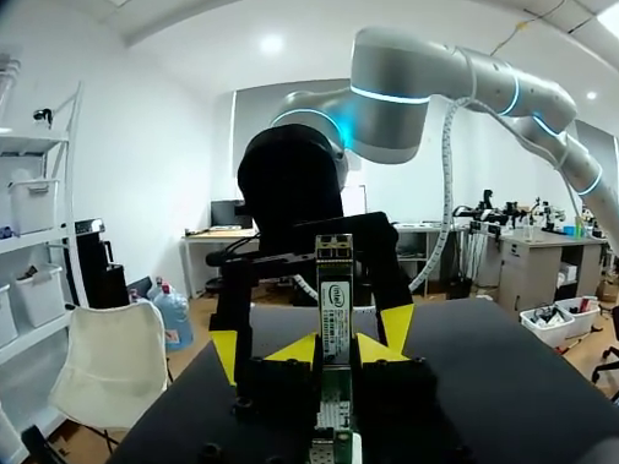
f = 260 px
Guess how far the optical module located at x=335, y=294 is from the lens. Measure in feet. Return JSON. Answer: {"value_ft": 0.3}
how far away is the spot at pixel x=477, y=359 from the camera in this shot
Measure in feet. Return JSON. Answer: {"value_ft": 1.1}
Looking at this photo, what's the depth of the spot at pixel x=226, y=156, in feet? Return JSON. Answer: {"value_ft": 10.4}
